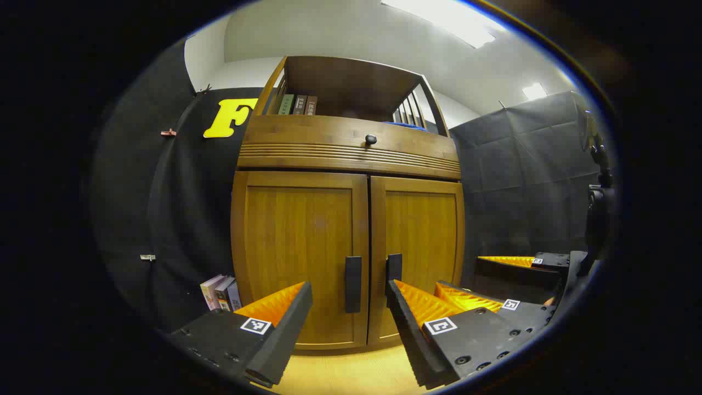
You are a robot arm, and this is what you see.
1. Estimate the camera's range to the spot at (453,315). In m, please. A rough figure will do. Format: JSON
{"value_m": 0.07}
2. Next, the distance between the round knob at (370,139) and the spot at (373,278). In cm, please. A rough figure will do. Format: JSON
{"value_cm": 34}
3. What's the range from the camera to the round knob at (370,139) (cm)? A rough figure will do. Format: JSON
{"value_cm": 36}
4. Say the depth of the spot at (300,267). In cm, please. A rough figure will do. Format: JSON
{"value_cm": 32}
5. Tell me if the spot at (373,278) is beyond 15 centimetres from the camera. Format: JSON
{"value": true}
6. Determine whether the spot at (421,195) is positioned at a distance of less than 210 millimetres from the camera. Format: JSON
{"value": false}
